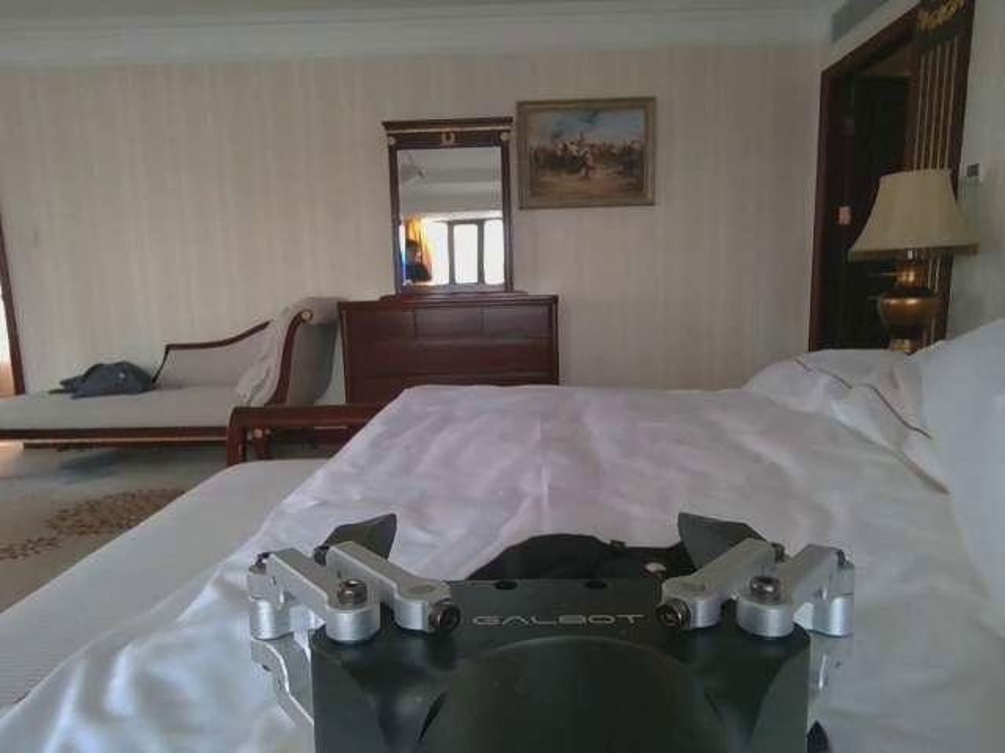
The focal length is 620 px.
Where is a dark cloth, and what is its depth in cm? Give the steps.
Location: (120, 377)
Edges: (59, 383), (150, 375)
Size in the image = √((150 − 59)² + (383 − 375)²) = 91 px
True size ≈ 50.8 cm
Distance = focal length × true size / size in the image = 620 × 50.8 / 91 = 346.1 cm
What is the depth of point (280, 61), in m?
3.449
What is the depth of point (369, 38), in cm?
342.7
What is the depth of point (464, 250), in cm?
358.0
